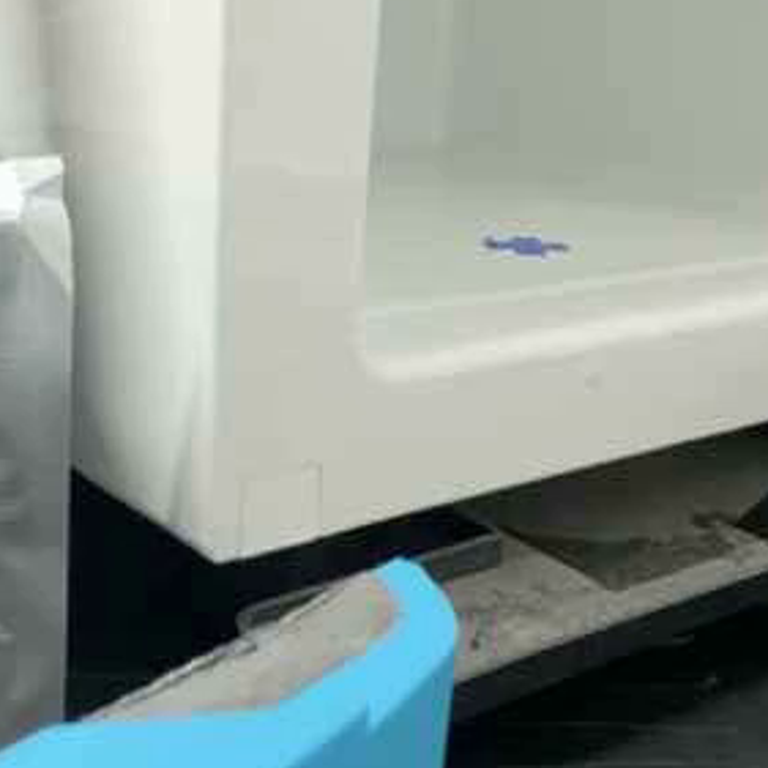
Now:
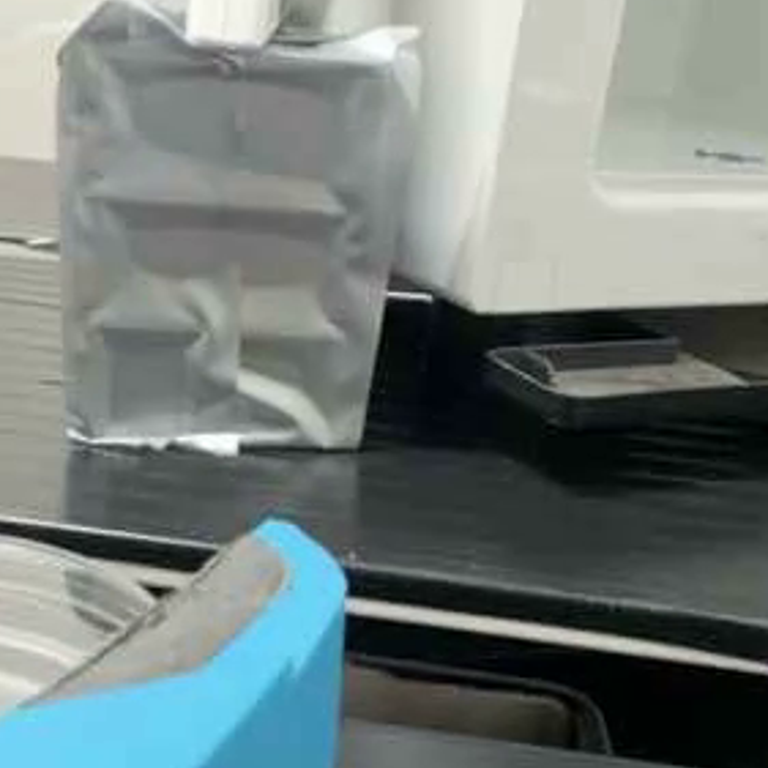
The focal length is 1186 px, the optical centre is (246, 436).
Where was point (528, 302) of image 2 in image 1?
[289, 532]
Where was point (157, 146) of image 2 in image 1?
out of view
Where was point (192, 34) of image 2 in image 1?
out of view
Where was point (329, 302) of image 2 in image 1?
out of view
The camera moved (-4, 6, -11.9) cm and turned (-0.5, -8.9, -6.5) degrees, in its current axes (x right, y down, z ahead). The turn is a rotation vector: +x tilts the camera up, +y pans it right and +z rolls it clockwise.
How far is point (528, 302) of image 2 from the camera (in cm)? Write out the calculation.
Match in image 1: (289, 532)
Lens distortion: small
With the camera's turn undone = (289, 532) rotated by (0.5, 8.9, 6.5) degrees = (465, 538)
Parallax in y = 538 − 302 = 236 px
Pixels from centre = 538 − 436 = 102 px
Depth = (focal length × move down − pixels from centre × move ahead) / parallax = (1186 × 6 − 102 × (-11.9)) / 236 = (7116 − (-1213.8)) / 236 = 8329.8 / 236 = 35.3 cm
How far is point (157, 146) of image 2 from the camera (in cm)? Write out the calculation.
Match in image 1: out of view, so can't triangulate
Depth by eye ≈ 31.6 cm
